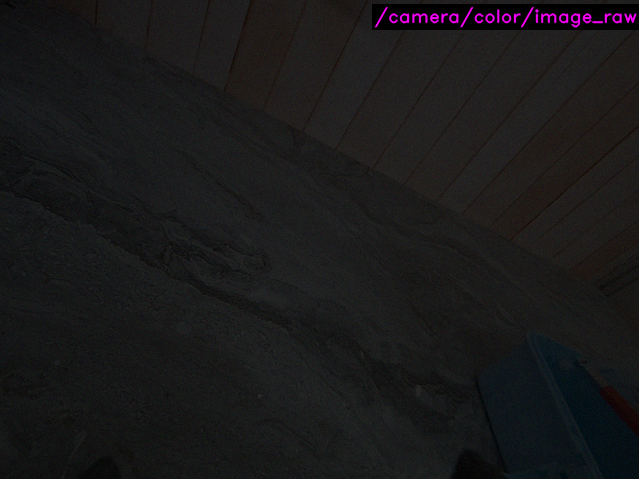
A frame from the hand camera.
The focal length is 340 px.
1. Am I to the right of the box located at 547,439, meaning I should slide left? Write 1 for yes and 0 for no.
0
